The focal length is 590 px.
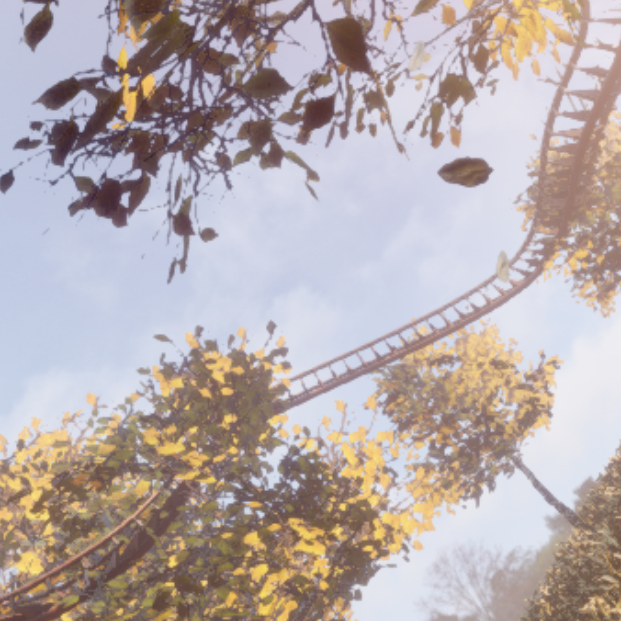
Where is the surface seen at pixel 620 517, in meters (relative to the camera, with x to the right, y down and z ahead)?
(11.68, 7.73, 21.01)

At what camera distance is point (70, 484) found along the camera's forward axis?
25.7 meters

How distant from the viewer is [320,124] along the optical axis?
4.99 m

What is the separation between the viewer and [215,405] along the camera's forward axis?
27.8 metres

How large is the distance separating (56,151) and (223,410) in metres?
22.4

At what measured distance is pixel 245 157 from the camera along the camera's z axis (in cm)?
900

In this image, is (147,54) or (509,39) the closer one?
(147,54)

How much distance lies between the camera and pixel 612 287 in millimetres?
25910

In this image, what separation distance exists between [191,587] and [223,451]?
25.1 ft

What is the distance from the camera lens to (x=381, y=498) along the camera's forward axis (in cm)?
2359

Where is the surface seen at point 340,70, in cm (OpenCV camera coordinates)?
(41, -302, 717)

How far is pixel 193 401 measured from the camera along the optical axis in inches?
1103

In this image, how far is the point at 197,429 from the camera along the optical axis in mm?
28925

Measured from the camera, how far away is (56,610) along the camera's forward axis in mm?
21734

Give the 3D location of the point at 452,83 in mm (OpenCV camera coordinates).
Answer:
(1935, -3076, 7470)

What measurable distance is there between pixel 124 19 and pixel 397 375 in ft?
106

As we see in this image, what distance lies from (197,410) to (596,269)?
60.4ft

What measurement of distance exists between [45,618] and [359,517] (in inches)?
407

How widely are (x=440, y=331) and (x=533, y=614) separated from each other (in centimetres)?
1473
